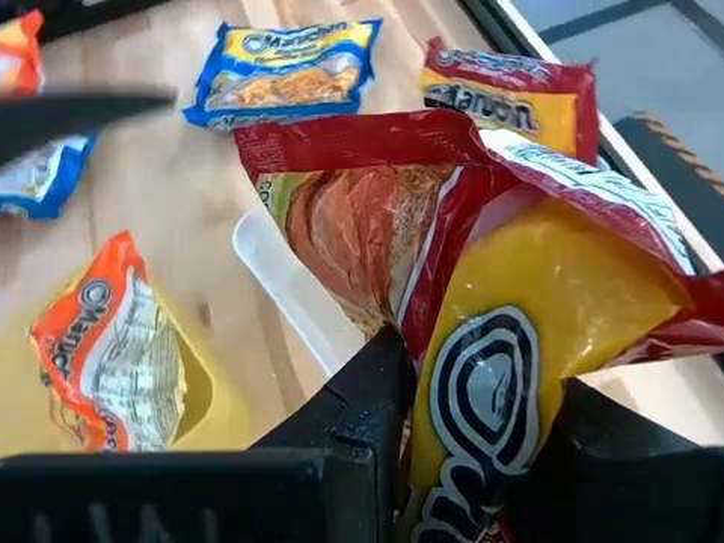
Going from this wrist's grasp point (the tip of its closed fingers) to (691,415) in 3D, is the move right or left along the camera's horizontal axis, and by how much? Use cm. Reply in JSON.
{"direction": "right", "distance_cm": 16.1}

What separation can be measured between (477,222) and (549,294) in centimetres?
1.9

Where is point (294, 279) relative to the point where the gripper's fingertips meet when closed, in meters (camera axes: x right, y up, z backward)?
(-0.064, 0.013, -0.229)

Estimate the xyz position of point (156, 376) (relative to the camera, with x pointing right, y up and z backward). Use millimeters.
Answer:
(-109, -56, -272)

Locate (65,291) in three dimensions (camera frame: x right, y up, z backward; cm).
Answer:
(-13.4, -0.9, -23.4)

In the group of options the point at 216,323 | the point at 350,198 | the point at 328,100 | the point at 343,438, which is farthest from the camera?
the point at 328,100

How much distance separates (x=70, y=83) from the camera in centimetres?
49.1

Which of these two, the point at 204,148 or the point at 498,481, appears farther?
the point at 204,148

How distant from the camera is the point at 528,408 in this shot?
7.1cm

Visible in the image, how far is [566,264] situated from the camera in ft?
0.25

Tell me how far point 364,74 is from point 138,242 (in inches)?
8.54

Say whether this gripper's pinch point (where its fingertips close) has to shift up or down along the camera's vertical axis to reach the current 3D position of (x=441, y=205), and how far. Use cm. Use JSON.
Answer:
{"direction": "up", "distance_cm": 3.1}

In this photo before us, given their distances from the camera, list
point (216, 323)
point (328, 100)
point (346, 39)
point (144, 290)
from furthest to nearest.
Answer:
1. point (346, 39)
2. point (328, 100)
3. point (216, 323)
4. point (144, 290)

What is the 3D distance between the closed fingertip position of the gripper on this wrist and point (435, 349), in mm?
30

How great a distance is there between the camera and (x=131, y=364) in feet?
0.86

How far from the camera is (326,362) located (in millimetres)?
307

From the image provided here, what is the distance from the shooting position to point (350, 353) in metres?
0.31

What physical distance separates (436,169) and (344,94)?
300 millimetres

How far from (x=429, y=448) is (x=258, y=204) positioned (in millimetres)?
321

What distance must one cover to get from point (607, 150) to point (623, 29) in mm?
1646

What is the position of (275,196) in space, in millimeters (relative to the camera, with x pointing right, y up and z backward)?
(-21, 18, -122)

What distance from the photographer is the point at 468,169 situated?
93 mm

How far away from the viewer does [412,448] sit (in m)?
0.08

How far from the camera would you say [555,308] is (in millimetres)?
74

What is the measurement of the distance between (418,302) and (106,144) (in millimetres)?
432

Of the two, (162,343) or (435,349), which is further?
(162,343)

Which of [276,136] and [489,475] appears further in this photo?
[276,136]
